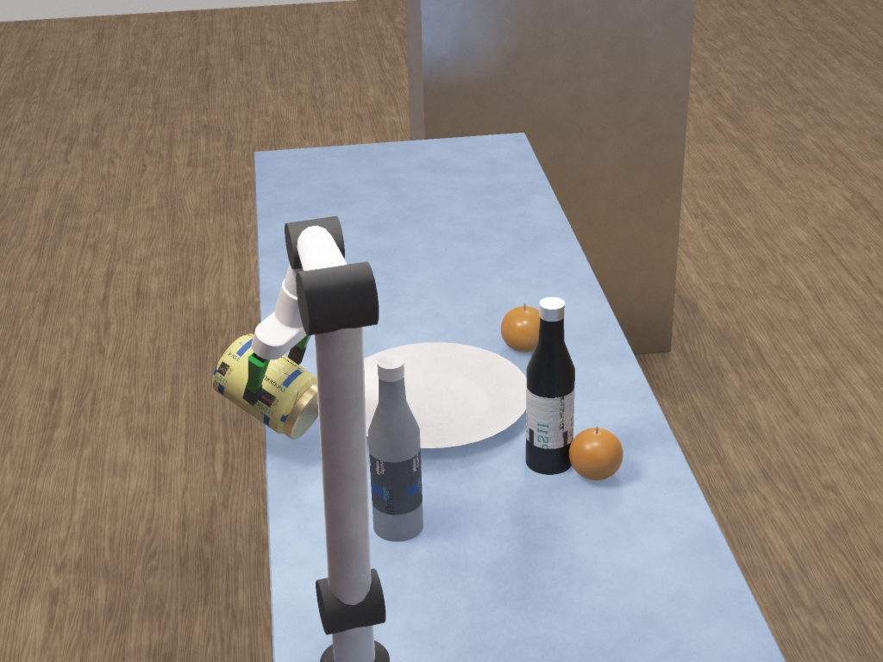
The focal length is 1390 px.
**Question:** Is the plate near [453, 391] in front of the bottle near [395, 458], as seen from the camera? Reply YES or NO.
**Answer:** NO

**Question:** Camera-to-spot at [514, 411] range in meters?
**Answer:** 1.84

**Question:** distance from camera to the jar near [278, 393] in meters?
**Answer:** 1.72

